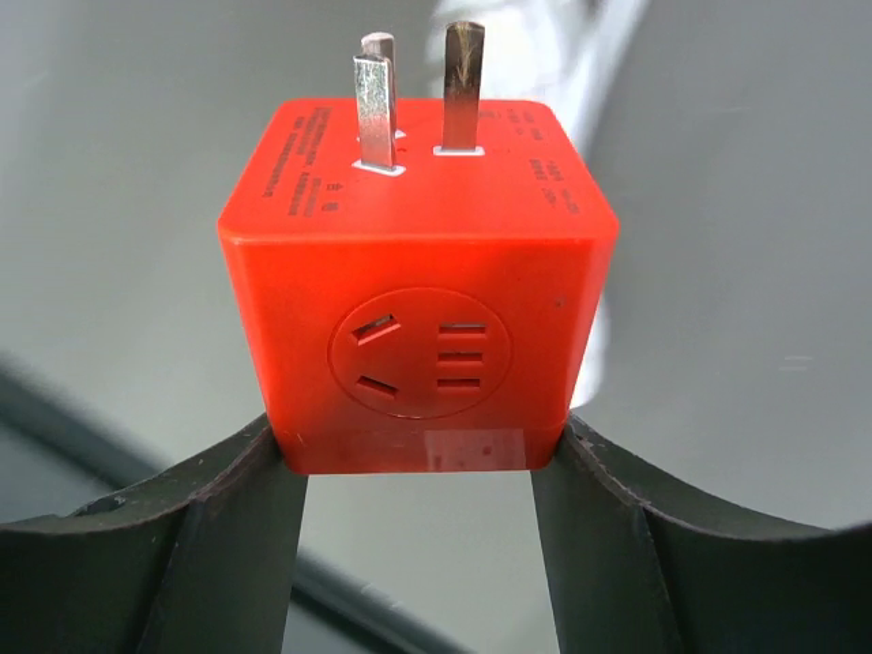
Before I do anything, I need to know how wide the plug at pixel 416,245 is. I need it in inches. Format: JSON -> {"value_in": 2.3}
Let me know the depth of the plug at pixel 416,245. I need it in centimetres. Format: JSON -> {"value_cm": 7.8}
